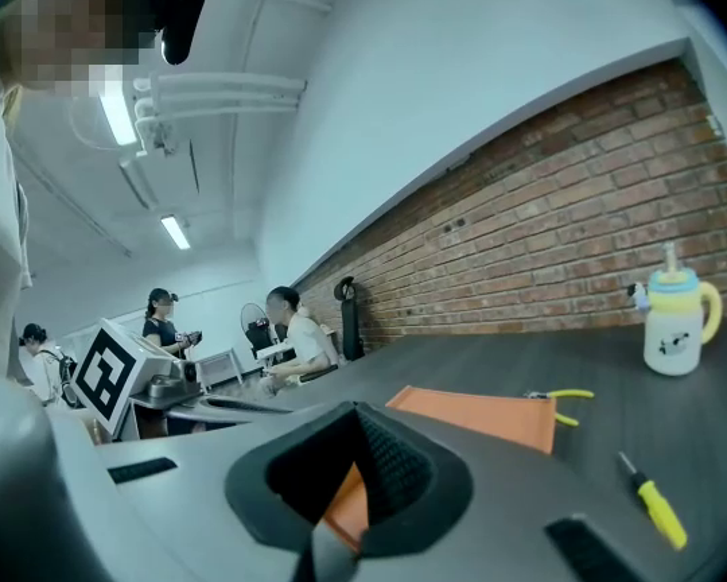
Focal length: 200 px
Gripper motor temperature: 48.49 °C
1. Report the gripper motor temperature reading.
48.49 °C
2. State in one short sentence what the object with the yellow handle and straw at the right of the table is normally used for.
It is normally used for holding a drink and sipping it.
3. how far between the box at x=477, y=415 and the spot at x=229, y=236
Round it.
approx. 490 cm
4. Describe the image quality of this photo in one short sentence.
The view is strongly distorted by a wide-angle lens and looks slightly soft, with some faces blurred out.
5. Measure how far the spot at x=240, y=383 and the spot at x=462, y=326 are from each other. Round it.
approx. 427 cm
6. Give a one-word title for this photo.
Workshop
